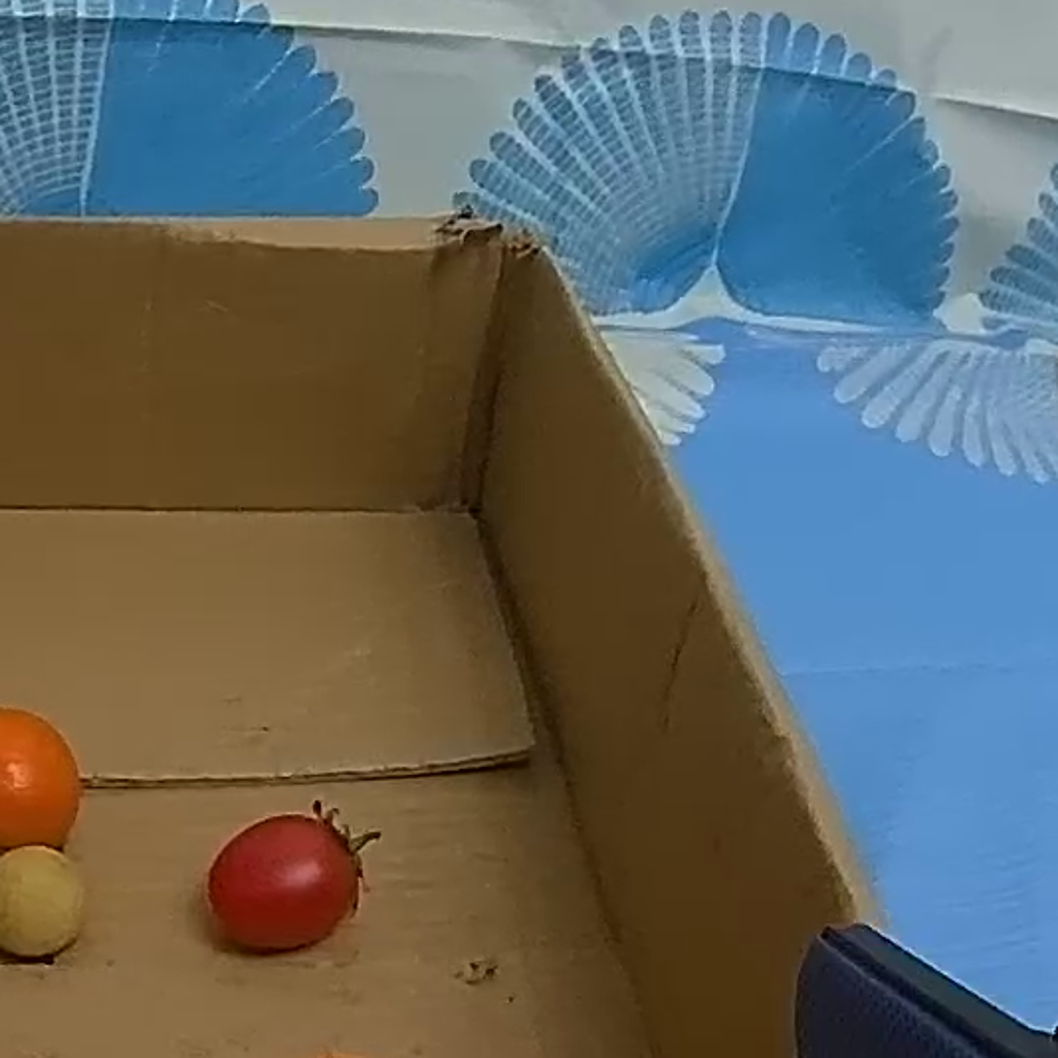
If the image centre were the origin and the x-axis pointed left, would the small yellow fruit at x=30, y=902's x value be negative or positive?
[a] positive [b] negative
[a]
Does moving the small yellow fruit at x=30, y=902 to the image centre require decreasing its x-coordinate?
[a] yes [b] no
[b]
